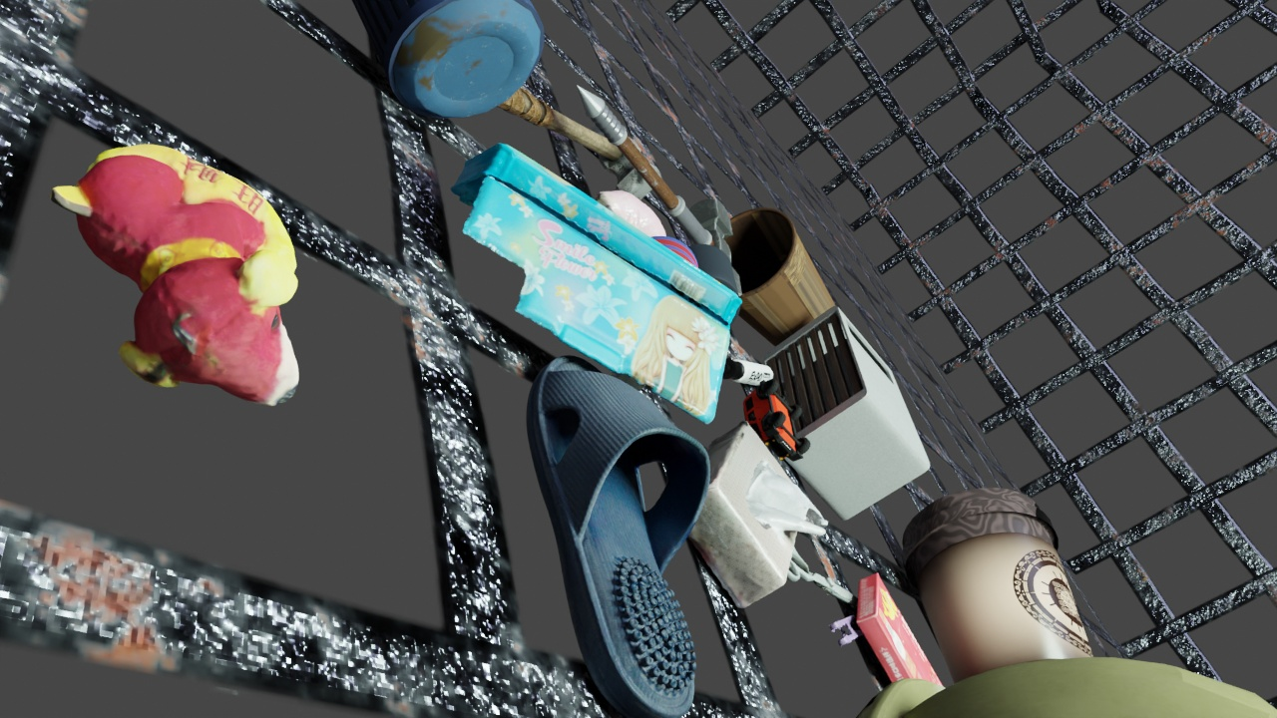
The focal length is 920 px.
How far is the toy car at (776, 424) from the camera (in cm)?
92.8
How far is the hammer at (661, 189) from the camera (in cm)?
101.6
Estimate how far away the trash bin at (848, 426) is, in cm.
106.0
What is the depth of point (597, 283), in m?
0.632
